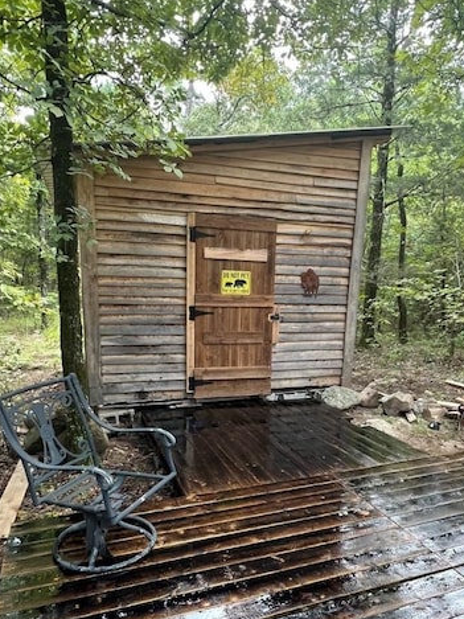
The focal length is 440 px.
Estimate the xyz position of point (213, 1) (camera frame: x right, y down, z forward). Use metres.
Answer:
(-0.14, -2.62, 4.27)

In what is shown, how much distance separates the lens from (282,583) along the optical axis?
1956 millimetres

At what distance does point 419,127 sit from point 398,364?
3955mm

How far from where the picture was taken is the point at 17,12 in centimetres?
339

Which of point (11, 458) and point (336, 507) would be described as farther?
point (11, 458)

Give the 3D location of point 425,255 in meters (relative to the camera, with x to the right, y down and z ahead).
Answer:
(3.85, -0.97, 8.73)

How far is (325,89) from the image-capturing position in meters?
9.90

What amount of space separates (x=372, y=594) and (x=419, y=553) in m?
0.49

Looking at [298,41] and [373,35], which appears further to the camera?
[373,35]

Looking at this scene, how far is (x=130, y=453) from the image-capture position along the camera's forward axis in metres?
3.80

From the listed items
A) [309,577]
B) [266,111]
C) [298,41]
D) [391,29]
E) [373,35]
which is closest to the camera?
[309,577]

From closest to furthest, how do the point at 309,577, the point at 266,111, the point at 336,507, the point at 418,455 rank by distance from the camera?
the point at 309,577, the point at 336,507, the point at 418,455, the point at 266,111

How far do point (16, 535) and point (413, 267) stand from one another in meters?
8.19

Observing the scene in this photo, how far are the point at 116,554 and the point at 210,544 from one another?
1.66 feet

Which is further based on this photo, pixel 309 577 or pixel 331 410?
pixel 331 410

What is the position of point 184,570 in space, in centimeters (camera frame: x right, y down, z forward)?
(-24, 134, 205)

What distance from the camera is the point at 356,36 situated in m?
5.18

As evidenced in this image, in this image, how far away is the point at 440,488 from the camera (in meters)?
2.94

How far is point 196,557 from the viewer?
2.16 meters

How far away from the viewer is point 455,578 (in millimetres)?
2003

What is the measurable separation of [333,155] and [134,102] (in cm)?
261

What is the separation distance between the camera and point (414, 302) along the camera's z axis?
996 centimetres

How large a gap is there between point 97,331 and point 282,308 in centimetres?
214
